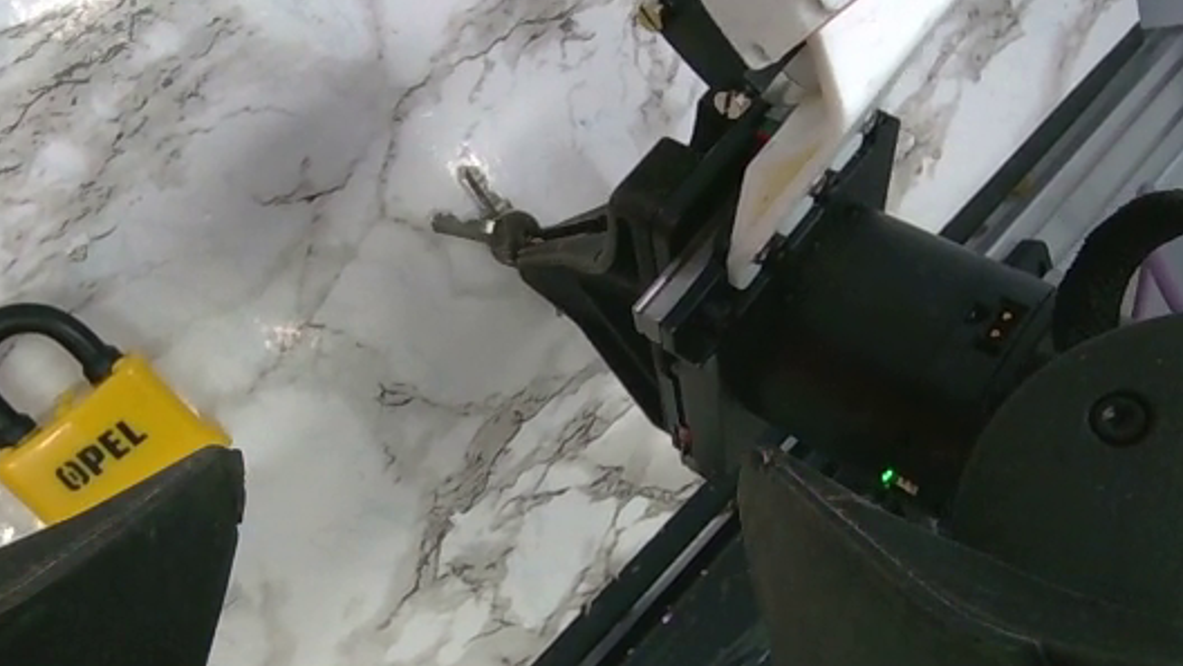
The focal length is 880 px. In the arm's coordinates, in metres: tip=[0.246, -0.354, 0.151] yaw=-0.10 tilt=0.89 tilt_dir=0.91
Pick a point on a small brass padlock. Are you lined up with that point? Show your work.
Small brass padlock: at (128, 429)
Where the gripper would land if lowered vertically: (257, 358)
Gap right in the image ≈ -0.041 m
Gap up in the image ≈ -0.011 m
Image right, in the arm's axes = (cos(yaw), sin(yaw)) = (cos(-0.10), sin(-0.10)) = (0.995, -0.100)
Image up, in the arm's axes = (-sin(yaw), cos(yaw)) = (0.100, 0.995)
Move = gap right * image right + gap up * image up = -0.041 * (0.995, -0.100) + (-0.011) * (0.100, 0.995) = (-0.042, -0.007) m
New position = tip + move = (0.246, -0.354) + (-0.042, -0.007) = (0.204, -0.361) m
Length of the move = sqrt((-0.042)^2 + (-0.007)^2) = 0.043 m
Lined up (within 0.02 m)? 0.043 >= 0.02, so no
